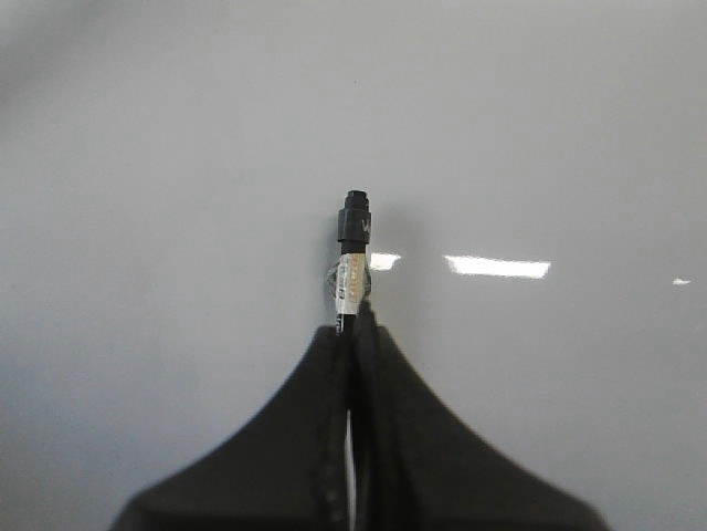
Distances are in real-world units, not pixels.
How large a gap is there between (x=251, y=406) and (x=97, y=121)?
22.2 cm

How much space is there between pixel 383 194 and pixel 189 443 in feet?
0.69

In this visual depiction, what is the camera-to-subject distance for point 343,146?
38.3 cm

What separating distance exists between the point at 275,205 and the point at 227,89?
3.57 inches

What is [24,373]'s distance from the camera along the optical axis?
35.6cm

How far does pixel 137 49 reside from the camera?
38.7 cm

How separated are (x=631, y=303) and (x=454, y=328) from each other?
12.2 cm

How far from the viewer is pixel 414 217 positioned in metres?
0.38

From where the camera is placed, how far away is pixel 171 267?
36.7 cm

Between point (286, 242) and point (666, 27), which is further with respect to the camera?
point (666, 27)

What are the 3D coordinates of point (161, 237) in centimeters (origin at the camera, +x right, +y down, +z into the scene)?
(-13.1, -0.3, 36.9)

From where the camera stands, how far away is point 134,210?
37.1 cm

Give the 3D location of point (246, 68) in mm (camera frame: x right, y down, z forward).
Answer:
(-77, -123, 389)

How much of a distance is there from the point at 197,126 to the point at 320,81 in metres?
0.09

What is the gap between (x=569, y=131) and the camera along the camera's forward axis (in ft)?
1.28

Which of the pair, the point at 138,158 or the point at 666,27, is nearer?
the point at 138,158

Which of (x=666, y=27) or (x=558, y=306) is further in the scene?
(x=666, y=27)

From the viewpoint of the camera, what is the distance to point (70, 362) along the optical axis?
358mm

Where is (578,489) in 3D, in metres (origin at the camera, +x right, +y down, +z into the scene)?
(0.147, 0.163, 0.358)

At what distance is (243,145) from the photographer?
380 millimetres

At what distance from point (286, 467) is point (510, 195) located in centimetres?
34.4
